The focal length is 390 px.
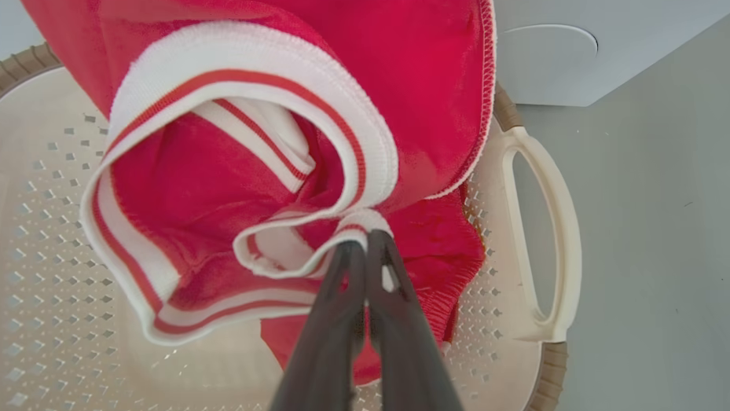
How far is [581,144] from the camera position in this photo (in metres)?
0.363

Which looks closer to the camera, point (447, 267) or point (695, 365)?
point (447, 267)

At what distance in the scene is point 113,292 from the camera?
283 millimetres

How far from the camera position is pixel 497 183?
207 mm

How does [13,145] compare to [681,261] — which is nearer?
[13,145]

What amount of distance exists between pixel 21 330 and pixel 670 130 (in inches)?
21.91

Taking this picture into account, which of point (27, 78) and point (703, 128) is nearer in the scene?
point (27, 78)

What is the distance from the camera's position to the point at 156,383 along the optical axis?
277mm

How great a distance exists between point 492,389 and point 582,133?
27.9 centimetres

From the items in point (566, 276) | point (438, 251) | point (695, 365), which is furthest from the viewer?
point (695, 365)

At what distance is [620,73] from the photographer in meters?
0.299

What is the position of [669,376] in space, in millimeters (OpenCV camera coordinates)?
(265, 149, 327)

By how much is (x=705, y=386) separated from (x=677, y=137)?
0.238 metres

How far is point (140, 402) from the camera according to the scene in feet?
0.861

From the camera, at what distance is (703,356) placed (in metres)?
0.334

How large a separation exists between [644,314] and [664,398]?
6.9 centimetres

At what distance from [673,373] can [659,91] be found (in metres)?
0.282

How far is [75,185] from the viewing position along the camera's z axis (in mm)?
248

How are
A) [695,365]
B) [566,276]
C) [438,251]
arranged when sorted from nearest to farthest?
[566,276] < [438,251] < [695,365]

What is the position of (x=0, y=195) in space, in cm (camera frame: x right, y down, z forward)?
(-19.3, -0.5, 20.1)

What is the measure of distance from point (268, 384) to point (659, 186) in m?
0.398

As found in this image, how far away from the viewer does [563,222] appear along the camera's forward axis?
0.554 ft

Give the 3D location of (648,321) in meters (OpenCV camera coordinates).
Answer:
(0.252, 0.104, 0.334)
